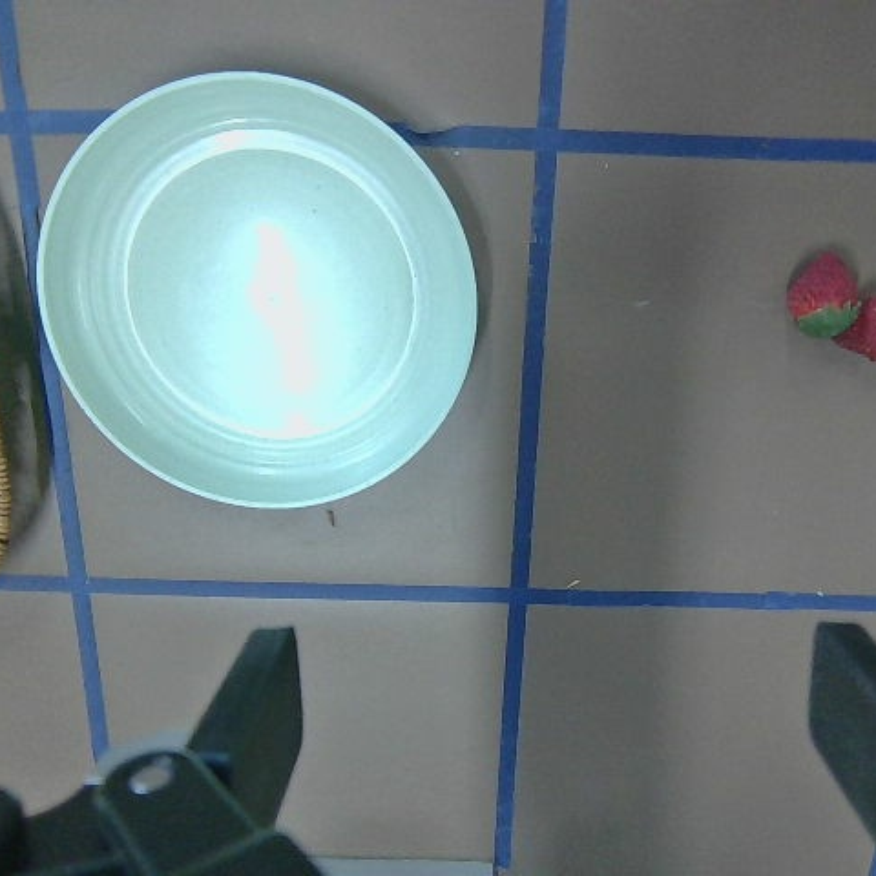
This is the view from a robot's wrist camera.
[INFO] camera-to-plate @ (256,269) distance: 15.7 inches.
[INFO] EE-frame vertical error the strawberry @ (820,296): 2.1 inches up.
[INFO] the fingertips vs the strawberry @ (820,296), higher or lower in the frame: Lower.
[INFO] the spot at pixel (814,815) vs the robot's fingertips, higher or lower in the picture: Lower.
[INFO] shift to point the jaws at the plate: 5.0 inches to the left, 2.6 inches up.
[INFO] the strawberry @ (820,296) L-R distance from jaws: 5.2 inches to the right.
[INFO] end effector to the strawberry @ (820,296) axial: 9.8 inches.
